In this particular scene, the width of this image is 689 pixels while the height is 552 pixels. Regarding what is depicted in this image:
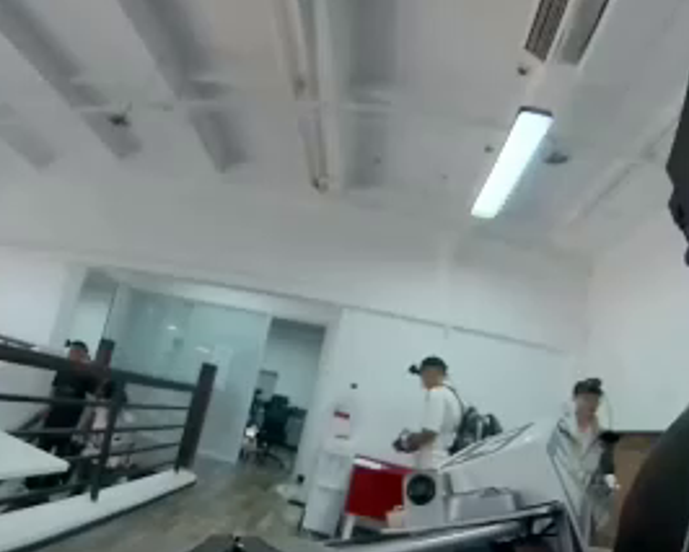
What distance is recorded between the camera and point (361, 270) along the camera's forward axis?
478.3cm

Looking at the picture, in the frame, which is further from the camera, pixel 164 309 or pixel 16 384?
pixel 164 309

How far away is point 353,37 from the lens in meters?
3.03

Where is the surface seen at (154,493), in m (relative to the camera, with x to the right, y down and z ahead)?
(-1.669, 1.992, 2.925)

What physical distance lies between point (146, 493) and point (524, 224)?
5.10m

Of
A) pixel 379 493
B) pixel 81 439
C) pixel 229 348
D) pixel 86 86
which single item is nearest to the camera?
pixel 81 439

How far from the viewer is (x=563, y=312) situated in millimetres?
4599

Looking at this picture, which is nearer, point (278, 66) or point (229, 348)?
point (278, 66)

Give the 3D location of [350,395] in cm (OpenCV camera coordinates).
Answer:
(9.7, 121.2, 397.6)

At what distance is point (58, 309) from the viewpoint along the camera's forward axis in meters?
4.57

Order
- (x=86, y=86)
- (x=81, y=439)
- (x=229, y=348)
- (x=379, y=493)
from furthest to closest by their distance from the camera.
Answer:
(x=229, y=348) > (x=86, y=86) > (x=379, y=493) > (x=81, y=439)

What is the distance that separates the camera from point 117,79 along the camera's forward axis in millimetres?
3705

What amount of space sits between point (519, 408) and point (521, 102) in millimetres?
2999

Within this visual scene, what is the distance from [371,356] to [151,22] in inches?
155.44

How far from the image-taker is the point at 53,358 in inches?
66.14

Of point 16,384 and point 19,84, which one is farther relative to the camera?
point 19,84

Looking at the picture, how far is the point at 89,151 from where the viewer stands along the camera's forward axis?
5045mm

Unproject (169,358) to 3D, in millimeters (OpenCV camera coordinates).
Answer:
(-2991, 1404, 6214)

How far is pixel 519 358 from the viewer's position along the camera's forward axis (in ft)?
14.46

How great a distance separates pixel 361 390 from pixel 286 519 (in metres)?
1.60

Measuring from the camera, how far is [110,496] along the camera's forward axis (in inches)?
96.48

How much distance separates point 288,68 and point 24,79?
325.4 centimetres

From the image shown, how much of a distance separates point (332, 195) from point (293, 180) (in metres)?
0.54
